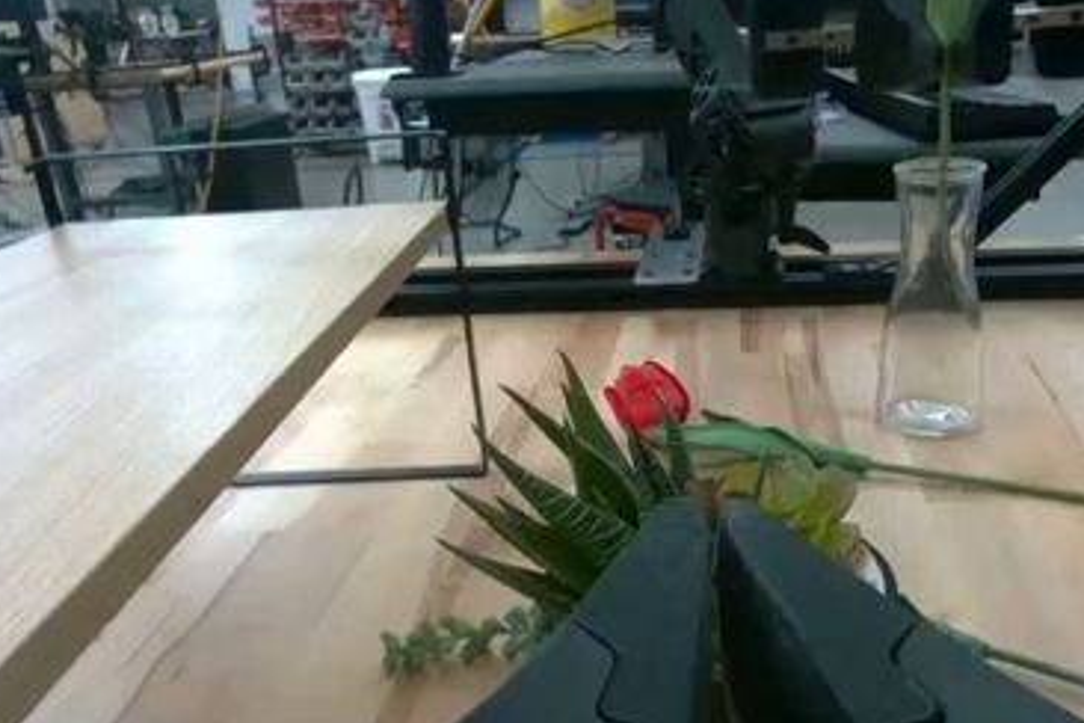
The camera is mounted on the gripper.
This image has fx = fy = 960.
the depth at the red tulip (m)? Tell me briefly. The red tulip appears at a camera distance of 0.554 metres.
Could a parallel gripper set to 0.08 metres close around the vase at (928, 404)? yes
The vase at (928, 404): how long (m)? Tell me briefly. The true length of the vase at (928, 404), not its pixel size, is 0.156 metres.
